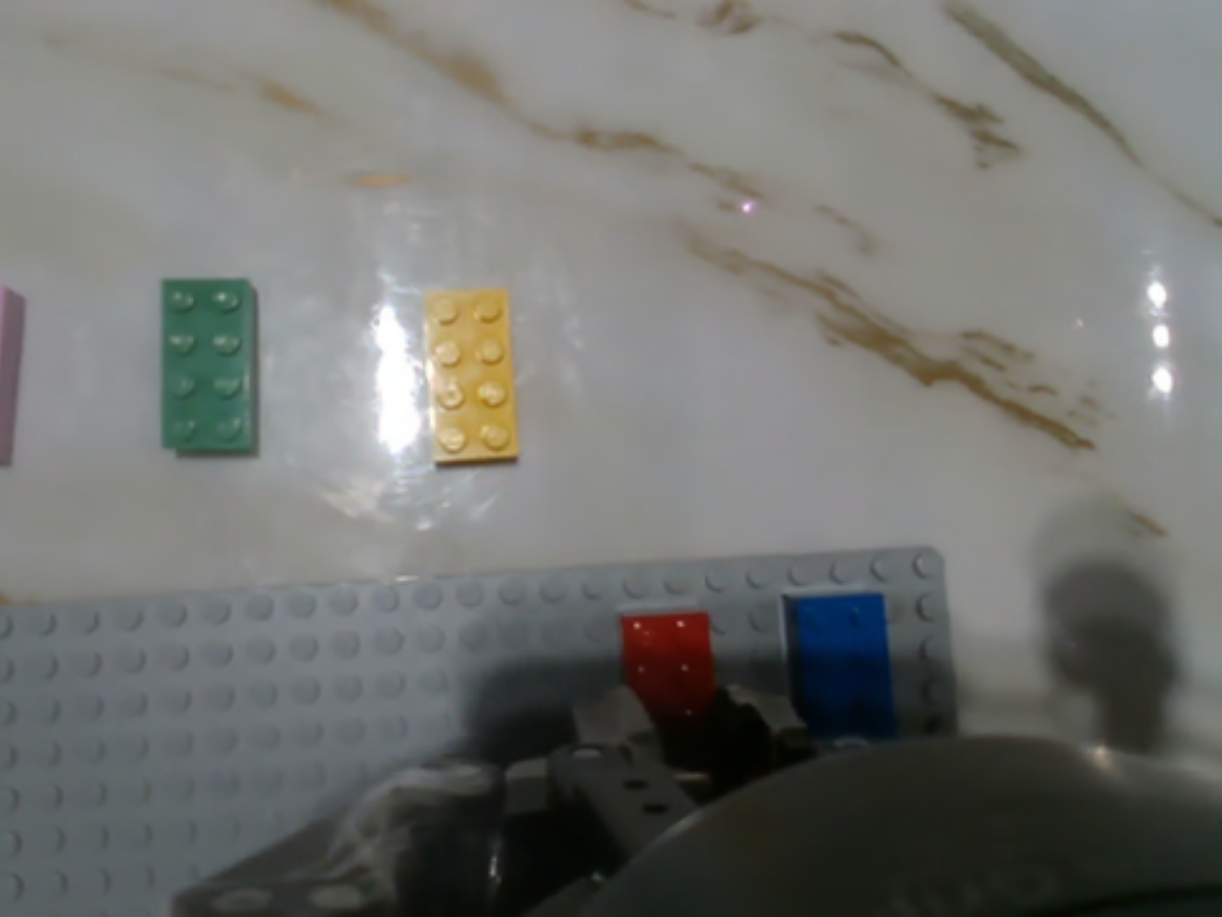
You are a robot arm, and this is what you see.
object length the yellow block = 3 centimetres.
the grey baseplate z-depth = 21 centimetres.
